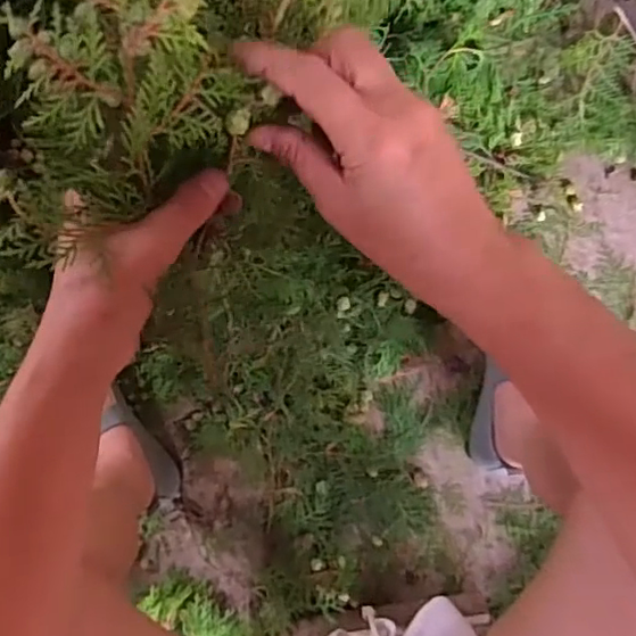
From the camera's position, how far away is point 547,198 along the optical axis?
0.800 metres

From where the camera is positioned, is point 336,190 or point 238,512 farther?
point 238,512

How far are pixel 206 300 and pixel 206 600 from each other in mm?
349

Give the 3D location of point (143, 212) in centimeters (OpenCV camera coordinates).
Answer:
(-8.3, -4.9, 29.6)

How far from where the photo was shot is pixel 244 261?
0.757 m

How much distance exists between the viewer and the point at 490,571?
0.792 meters

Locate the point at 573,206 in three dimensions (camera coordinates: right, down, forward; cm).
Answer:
(29.0, -13.1, 80.4)

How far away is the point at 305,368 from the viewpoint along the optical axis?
0.786m

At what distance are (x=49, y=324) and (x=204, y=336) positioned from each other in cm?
49.7

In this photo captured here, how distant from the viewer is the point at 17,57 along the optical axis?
26.8 centimetres

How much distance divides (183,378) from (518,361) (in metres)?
0.554

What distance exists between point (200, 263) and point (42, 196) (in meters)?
0.488

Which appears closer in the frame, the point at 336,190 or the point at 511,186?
the point at 336,190

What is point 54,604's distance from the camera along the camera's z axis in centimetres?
31.4

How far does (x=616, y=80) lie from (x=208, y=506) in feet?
2.259

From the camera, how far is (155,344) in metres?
0.781

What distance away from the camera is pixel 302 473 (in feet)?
2.590

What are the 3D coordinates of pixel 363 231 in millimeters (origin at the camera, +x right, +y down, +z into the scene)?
(18, -40, 302)

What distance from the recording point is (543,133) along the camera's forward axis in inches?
31.75

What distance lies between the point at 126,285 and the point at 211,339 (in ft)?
1.653
